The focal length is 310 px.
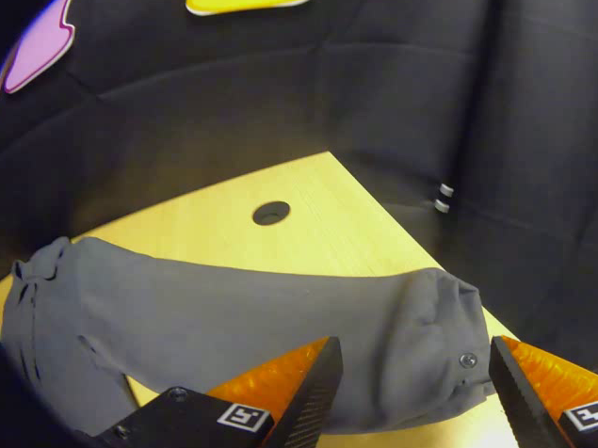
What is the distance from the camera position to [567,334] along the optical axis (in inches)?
14.47

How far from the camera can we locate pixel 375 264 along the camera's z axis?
0.903 ft

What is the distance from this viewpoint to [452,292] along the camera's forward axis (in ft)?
0.69

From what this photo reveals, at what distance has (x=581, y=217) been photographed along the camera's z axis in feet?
1.00

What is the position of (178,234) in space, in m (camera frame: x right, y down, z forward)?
(-0.170, 0.017, 0.396)

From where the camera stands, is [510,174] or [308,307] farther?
[510,174]

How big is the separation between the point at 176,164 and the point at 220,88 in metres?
0.15

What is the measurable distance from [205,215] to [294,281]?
0.682ft

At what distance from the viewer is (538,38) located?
0.25 meters

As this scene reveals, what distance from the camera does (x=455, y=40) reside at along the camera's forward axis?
1.190 feet

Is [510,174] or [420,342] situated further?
[510,174]

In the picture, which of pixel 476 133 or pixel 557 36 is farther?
pixel 476 133

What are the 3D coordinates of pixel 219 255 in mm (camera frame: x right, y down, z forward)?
(-94, 40, 341)

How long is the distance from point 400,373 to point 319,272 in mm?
136

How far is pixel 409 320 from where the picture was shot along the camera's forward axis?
0.20 metres

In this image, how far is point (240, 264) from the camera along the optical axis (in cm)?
31.9

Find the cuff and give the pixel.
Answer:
(441, 348)
